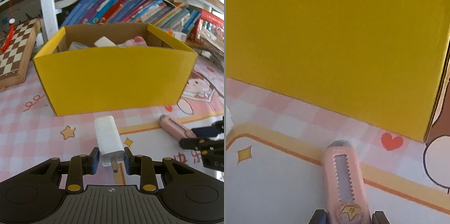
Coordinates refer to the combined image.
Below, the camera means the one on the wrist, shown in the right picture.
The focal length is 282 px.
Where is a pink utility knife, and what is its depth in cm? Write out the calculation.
Location: (346, 197)
Edge pixels: (326, 198), (365, 192)
Apparent size = sqrt((365 - 326)^2 + (198 - 192)^2) = 39 px
Physical size: about 2.1 cm
Distance = focal length * physical size / apparent size = 282 * 2.1 / 39 = 15.2 cm
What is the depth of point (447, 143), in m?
0.204
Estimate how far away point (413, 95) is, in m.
0.173
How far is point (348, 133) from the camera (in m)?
0.212
